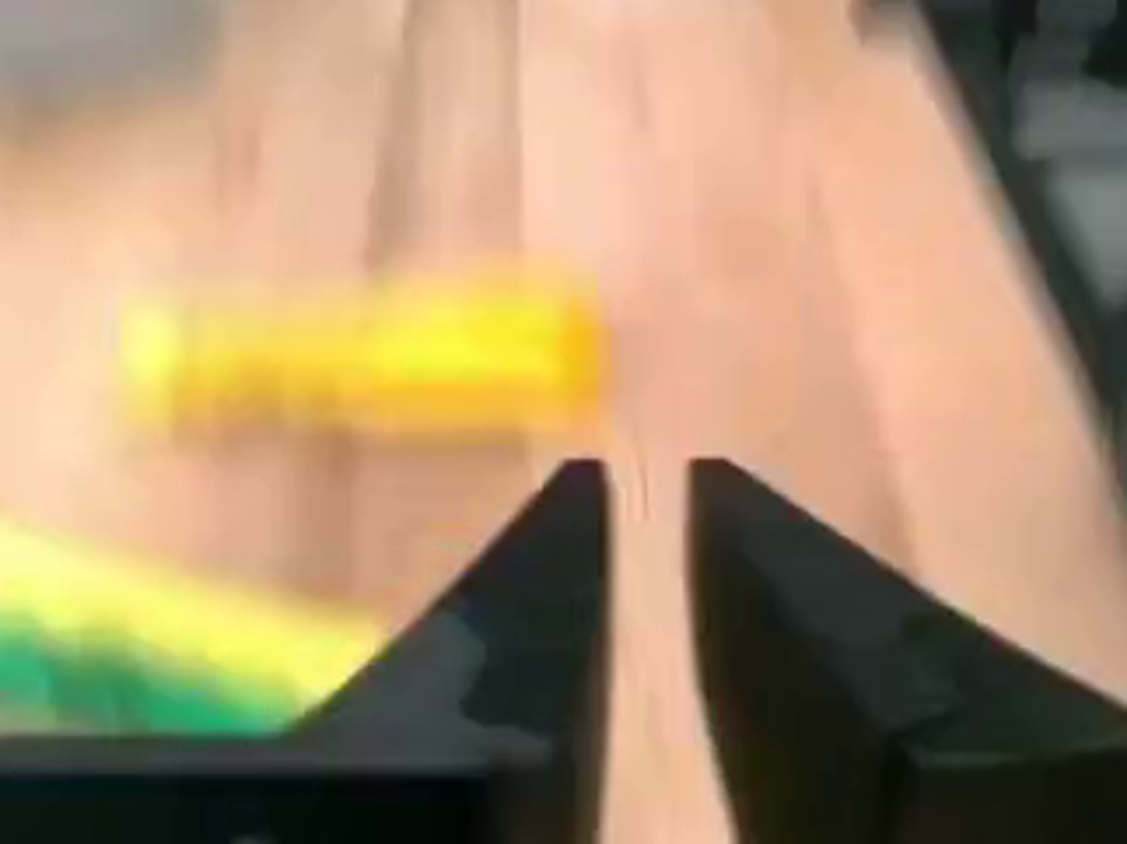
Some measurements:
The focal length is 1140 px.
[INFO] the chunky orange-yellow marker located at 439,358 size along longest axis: 5.6 in
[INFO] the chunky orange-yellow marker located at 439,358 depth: 12.8 in
